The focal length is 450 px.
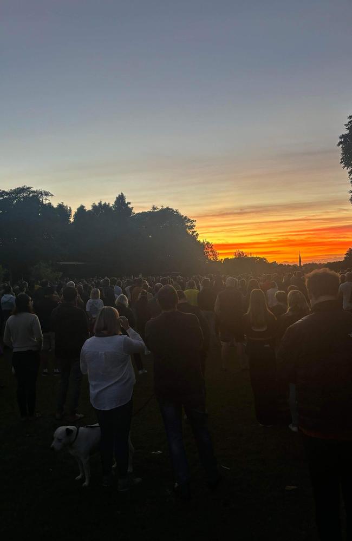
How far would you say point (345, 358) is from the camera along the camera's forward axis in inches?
120

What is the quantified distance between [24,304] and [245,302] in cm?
671

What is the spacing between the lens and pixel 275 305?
8.32m

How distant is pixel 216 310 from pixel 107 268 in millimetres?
66732

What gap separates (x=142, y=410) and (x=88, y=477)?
2702 mm

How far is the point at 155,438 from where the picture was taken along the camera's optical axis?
657 centimetres

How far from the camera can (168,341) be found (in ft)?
15.4

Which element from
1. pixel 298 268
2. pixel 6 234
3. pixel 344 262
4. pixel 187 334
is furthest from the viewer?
pixel 6 234

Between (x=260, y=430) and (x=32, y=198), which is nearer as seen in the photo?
(x=260, y=430)

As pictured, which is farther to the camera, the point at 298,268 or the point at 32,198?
the point at 32,198

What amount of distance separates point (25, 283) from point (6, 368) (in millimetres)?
3496

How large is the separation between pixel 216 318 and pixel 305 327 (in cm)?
765

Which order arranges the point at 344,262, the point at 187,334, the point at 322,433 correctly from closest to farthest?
the point at 322,433
the point at 187,334
the point at 344,262

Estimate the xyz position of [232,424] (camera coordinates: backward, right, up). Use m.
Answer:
(-6.92, 0.86, -2.35)

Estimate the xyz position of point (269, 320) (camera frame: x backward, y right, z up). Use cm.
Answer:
(-695, 143, -77)

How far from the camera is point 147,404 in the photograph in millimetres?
8266

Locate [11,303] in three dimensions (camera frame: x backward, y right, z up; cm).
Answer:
(-1325, -480, -97)

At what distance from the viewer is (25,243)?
6506 centimetres

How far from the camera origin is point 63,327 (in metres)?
7.50

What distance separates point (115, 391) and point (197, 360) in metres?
0.94

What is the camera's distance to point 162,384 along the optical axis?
15.6 ft

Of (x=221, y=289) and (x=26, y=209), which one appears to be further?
(x=26, y=209)

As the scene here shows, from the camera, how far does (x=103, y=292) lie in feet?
47.2
